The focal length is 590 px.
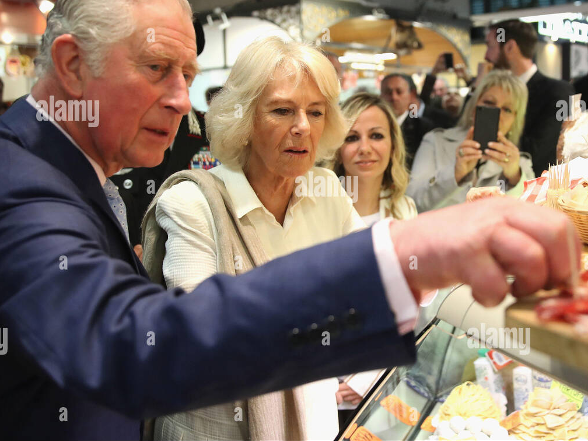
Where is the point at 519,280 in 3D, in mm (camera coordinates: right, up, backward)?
(260, -69, -662)

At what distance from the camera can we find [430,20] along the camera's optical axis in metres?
10.4

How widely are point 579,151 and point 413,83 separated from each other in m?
3.72

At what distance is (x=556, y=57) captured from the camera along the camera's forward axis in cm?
1199

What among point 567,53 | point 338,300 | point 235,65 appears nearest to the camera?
point 338,300

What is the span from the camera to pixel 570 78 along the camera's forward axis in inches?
430

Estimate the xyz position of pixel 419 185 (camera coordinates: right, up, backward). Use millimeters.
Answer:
(808, 224, -3742)

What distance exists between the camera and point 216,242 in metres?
1.88

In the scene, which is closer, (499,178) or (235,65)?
(235,65)

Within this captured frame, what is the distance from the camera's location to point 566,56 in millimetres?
11317

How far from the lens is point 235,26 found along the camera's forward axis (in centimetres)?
1002

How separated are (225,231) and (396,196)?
5.53ft

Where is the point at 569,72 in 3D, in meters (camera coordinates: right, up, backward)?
(5.17, 2.78, -10.69)

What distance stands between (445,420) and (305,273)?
1.35 m

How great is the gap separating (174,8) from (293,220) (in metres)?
1.20

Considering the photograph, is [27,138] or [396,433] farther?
[396,433]

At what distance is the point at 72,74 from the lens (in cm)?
112

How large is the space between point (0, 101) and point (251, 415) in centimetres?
494

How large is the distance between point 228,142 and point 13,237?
1452 mm

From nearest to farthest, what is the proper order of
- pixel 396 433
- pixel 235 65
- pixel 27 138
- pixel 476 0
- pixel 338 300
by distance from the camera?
pixel 338 300 → pixel 27 138 → pixel 396 433 → pixel 235 65 → pixel 476 0

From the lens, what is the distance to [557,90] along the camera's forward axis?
13.4 feet

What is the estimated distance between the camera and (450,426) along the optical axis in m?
1.77
